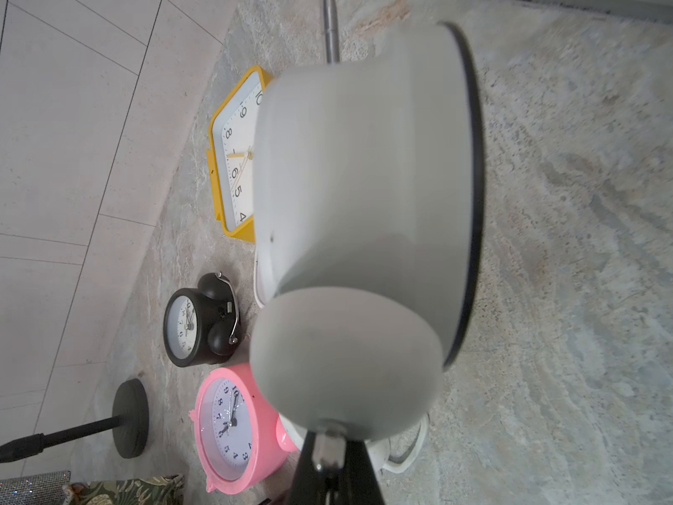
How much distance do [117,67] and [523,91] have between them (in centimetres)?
48.2

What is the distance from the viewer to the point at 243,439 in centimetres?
26.8

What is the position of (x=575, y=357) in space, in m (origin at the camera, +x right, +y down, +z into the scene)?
(0.131, 0.054, 0.152)

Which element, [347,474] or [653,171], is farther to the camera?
[653,171]

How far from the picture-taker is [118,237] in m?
0.495

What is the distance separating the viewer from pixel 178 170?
1.552ft

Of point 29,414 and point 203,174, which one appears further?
point 29,414

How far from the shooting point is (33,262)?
44.3 cm

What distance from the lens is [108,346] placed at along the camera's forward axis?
589 mm

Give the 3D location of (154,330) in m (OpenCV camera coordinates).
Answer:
(-0.299, 0.120, 0.461)

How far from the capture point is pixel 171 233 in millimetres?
459

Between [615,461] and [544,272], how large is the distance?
93 mm

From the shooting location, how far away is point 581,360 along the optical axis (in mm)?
150

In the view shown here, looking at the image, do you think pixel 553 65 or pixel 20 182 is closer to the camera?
pixel 553 65

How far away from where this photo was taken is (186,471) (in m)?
0.362

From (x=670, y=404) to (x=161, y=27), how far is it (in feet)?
1.952

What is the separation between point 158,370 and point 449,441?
0.437m

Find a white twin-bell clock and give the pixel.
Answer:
(364,175)
